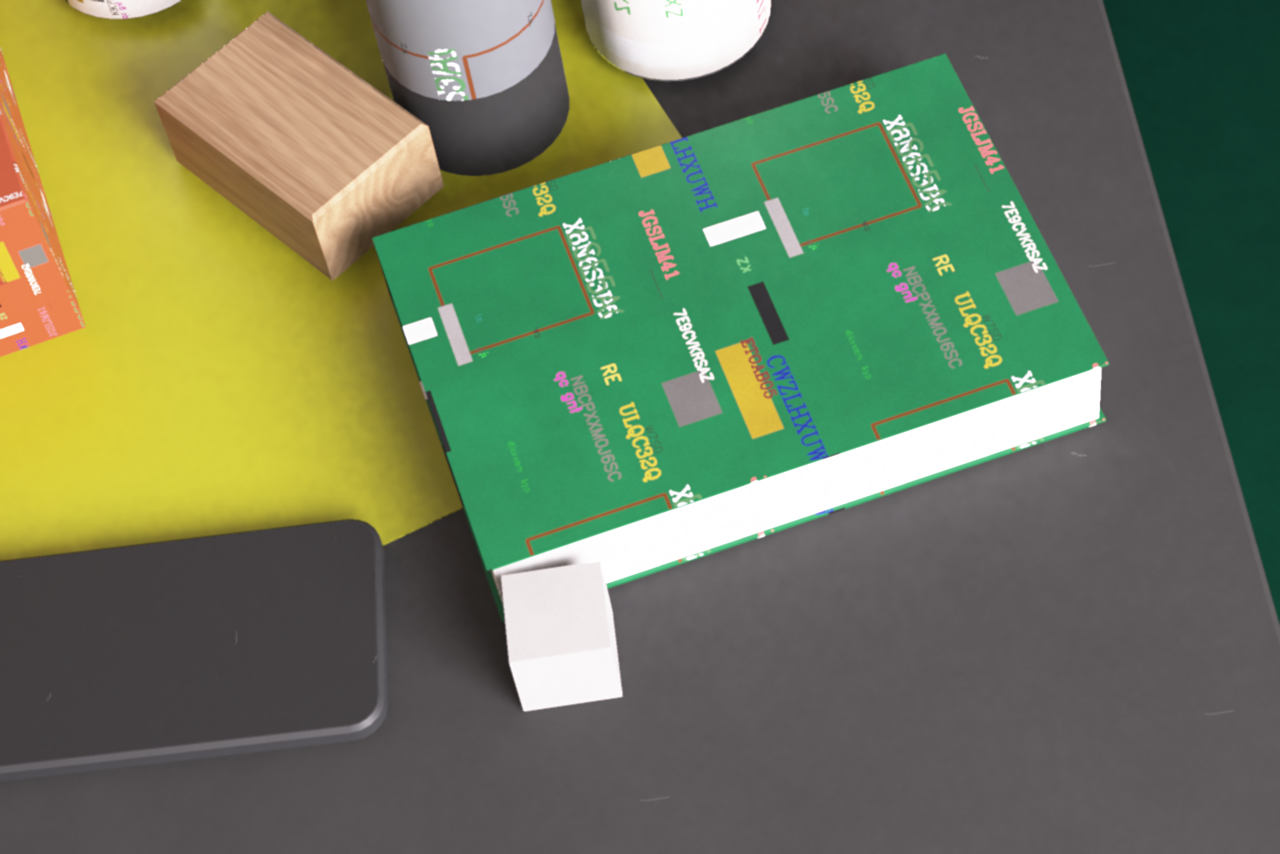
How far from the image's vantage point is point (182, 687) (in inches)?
33.63

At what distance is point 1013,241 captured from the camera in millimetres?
885

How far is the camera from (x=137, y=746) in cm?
84.4

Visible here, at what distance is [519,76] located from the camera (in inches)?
36.72

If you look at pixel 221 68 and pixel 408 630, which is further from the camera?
pixel 221 68

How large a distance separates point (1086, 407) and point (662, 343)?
0.134m

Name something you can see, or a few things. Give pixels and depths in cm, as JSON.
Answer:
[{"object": "book", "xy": [739, 330], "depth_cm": 87.7}]

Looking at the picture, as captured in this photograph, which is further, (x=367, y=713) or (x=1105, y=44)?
(x=1105, y=44)

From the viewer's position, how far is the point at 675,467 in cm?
85.1

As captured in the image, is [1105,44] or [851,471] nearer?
[851,471]

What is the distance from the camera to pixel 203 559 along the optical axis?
880 mm

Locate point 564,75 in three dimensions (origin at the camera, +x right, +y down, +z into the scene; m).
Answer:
(-0.026, -0.122, 0.969)

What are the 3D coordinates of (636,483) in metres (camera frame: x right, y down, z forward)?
(-0.001, 0.017, 0.849)

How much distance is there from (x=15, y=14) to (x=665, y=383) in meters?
0.321

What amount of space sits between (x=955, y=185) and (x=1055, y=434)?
0.287 ft

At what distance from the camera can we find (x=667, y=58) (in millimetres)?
965

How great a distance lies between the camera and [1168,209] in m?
1.831

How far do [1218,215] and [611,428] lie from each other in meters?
1.046
